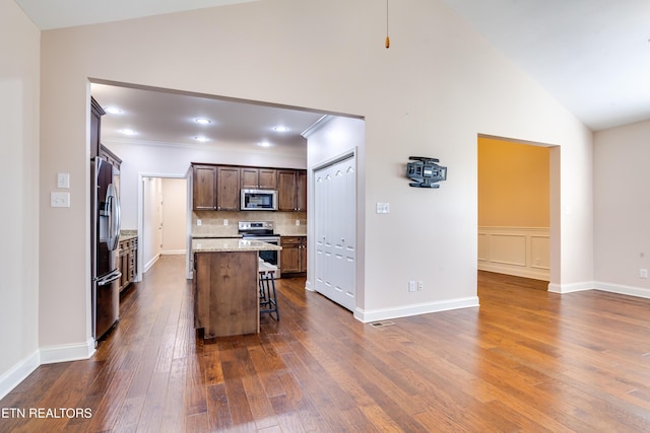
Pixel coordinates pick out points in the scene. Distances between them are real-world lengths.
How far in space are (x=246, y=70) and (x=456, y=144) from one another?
8.83ft

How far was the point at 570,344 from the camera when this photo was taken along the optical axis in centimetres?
293

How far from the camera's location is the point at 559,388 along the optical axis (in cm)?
215

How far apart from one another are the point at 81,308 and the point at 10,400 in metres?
0.72

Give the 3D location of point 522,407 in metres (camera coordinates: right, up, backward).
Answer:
(1.19, -1.15, -1.94)

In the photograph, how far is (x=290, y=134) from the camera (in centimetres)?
578

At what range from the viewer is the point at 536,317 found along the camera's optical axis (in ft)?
12.2

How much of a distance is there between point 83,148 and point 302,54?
7.05 ft

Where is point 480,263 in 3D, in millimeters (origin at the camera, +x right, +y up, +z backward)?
(3516, -1054, -7238)

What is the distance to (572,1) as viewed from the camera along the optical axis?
3.34 metres

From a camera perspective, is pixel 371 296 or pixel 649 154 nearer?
pixel 371 296

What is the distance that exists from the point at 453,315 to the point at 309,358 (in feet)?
6.58

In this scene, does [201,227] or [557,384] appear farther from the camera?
[201,227]

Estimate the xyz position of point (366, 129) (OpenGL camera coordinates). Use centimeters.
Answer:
(46, 97, -358)

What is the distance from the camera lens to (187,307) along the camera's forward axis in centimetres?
419

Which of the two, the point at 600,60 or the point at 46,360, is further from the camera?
the point at 600,60

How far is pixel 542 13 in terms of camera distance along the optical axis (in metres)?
3.57

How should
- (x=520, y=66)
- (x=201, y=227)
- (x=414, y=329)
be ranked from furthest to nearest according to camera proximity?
(x=201, y=227), (x=520, y=66), (x=414, y=329)

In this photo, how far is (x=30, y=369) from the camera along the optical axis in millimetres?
2350

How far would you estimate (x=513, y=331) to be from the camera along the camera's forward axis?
3.27 meters

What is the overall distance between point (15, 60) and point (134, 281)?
4.48 meters

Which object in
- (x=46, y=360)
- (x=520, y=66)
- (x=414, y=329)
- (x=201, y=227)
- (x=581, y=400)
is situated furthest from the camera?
(x=201, y=227)

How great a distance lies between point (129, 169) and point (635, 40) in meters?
7.73
